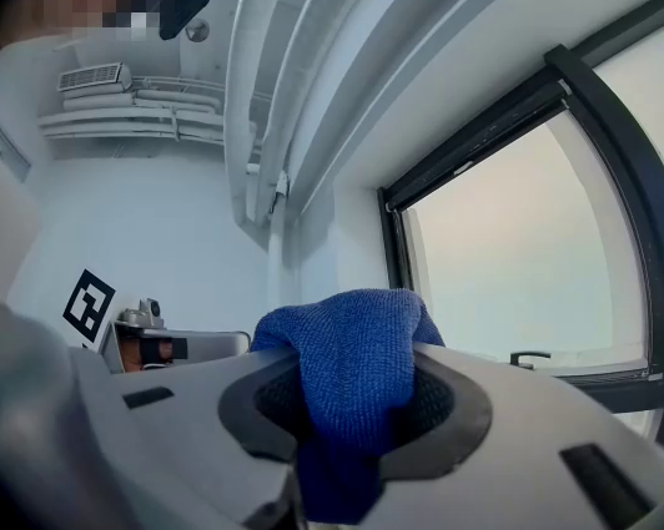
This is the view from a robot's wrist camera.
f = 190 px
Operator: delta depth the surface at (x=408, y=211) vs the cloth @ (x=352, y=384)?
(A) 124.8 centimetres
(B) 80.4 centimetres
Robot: B
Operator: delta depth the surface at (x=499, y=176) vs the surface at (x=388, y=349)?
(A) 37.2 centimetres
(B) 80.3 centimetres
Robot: A
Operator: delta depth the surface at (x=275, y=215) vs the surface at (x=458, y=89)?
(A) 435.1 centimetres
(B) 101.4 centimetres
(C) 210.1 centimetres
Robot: B
